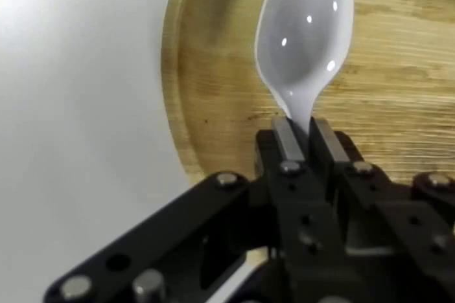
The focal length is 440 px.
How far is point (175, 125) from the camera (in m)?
0.215
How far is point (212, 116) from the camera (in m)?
0.233
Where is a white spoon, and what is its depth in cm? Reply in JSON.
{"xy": [304, 25], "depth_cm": 16.9}
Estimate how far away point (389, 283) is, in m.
0.090
